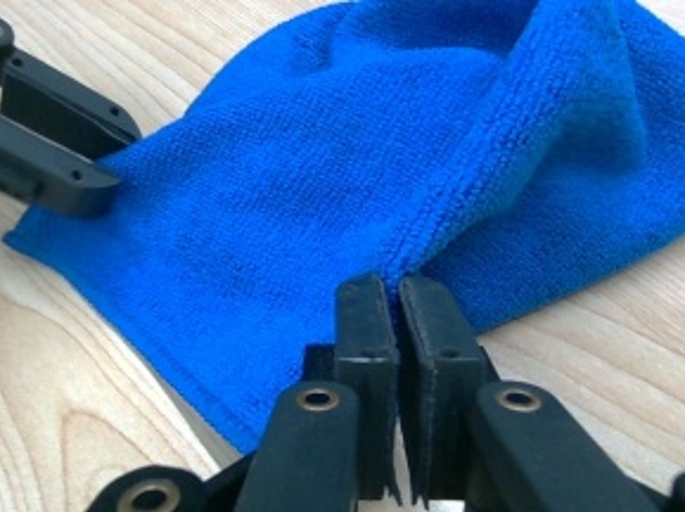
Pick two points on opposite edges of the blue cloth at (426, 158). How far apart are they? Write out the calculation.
True size ≈ 17.3 cm
Opposite edges: (105, 315), (678, 36)
Size in pixels = √((678 − 105)² + (315 − 36)²) = 637 px
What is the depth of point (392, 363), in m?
0.07
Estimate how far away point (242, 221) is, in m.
0.15
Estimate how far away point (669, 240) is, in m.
0.15
